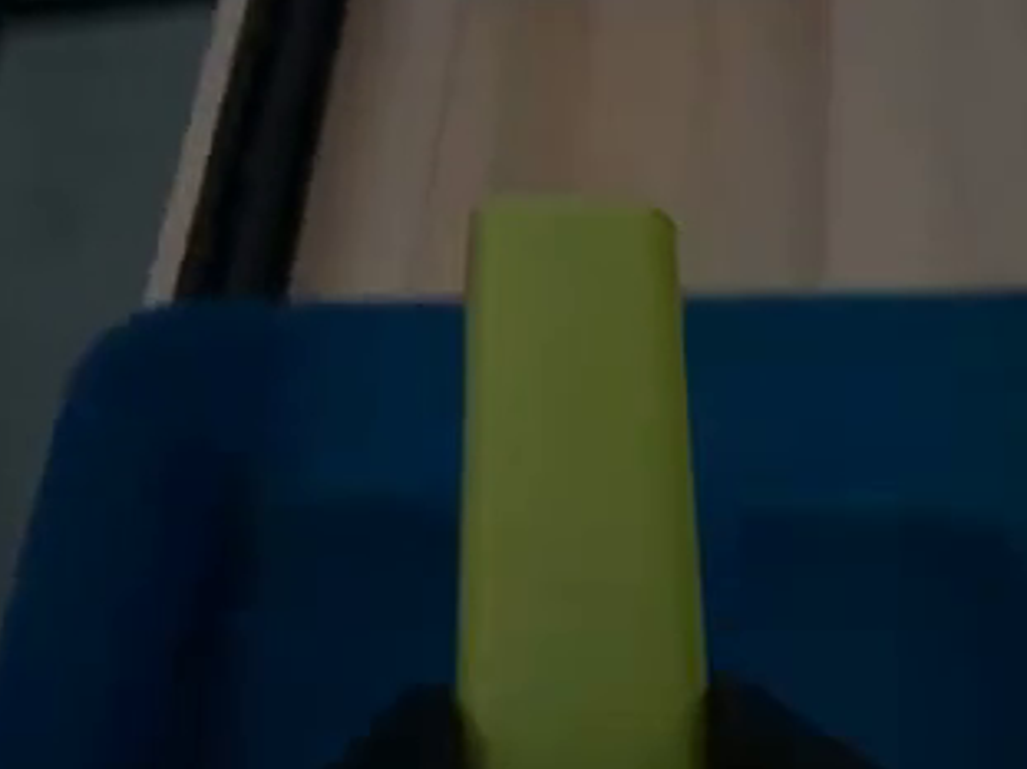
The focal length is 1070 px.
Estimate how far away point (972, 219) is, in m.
0.230
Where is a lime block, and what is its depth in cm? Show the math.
Pixel: (572, 509)
Opposite edges: (460, 528), (695, 533)
Span in pixels = sqrt((695 - 460)**2 + (533 - 528)**2) = 235 px
True span ~ 2.3 cm
Depth = focal length * true span / span in pixels = 1070 * 2.3 / 235 = 10.5 cm
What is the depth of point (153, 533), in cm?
20.4
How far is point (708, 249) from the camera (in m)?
0.242
